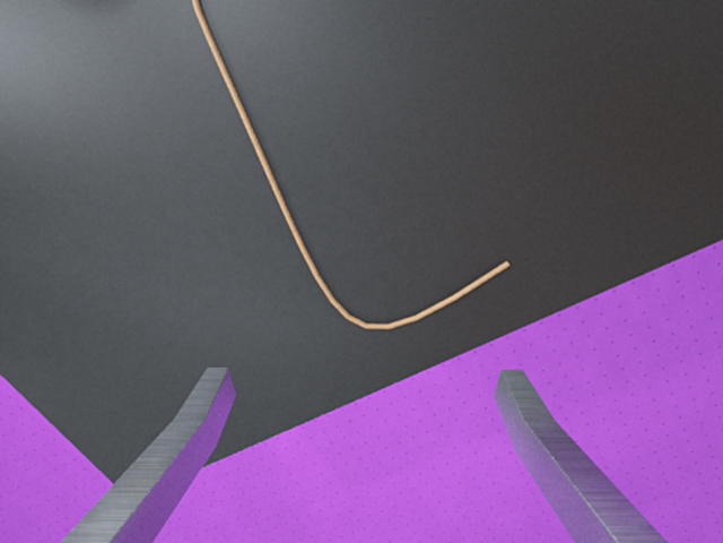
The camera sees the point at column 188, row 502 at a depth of 128.6 cm.
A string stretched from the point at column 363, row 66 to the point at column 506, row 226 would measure 14.3 cm.
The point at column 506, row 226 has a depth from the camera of 24.6 cm.
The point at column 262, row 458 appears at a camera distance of 119.8 cm.
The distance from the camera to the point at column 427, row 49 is 21.2 cm.
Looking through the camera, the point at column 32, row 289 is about 28.0 cm away.
